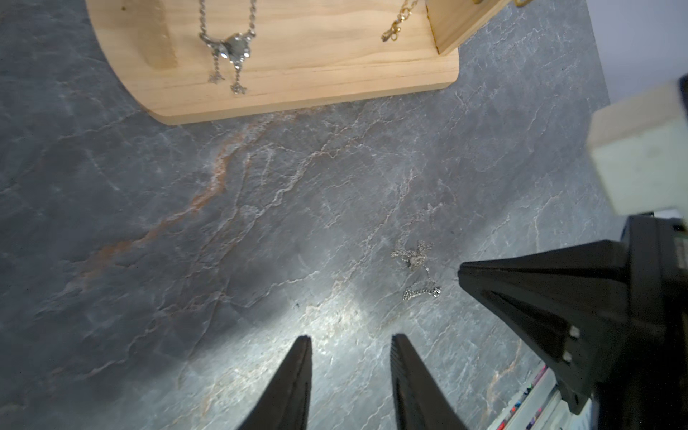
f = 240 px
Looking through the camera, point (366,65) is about 18.0 cm away.
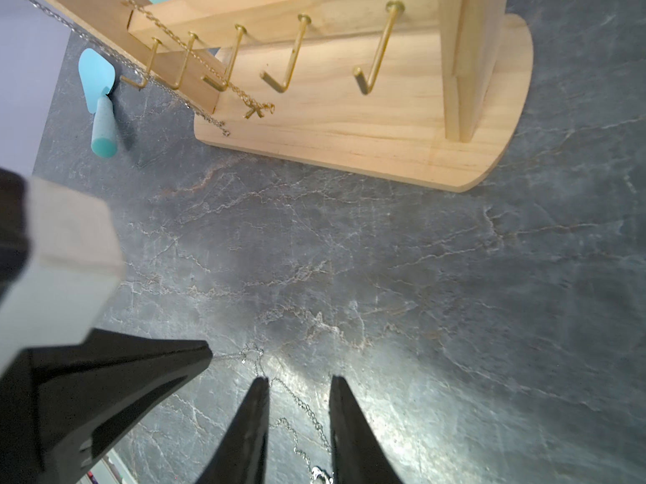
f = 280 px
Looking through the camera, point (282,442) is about 19.0 cm away.
